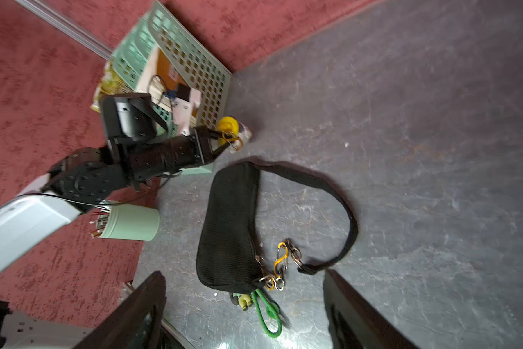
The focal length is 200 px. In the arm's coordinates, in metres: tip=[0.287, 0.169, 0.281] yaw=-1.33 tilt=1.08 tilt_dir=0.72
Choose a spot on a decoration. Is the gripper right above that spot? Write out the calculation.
Decoration: at (239, 140)
Where the gripper would land: (363, 275)
Gap right in the image: about -0.179 m
Gap up in the image: about 0.253 m
Image right, in the arm's axes = (cos(yaw), sin(yaw)) = (cos(-1.33), sin(-1.33)) = (0.238, -0.971)
Image up, in the arm's axes = (-sin(yaw), cos(yaw)) = (0.971, 0.238)
Move = gap right * image right + gap up * image up = -0.179 * (0.238, -0.971) + 0.253 * (0.971, 0.238) = (0.203, 0.234) m
Target = tip + move = (0.287, 0.169) + (0.203, 0.234) = (0.490, 0.403) m
Length of the move = sqrt(0.203^2 + 0.234^2) = 0.310 m
Lined up (within 0.02 m)? 0.310 >= 0.02, so no
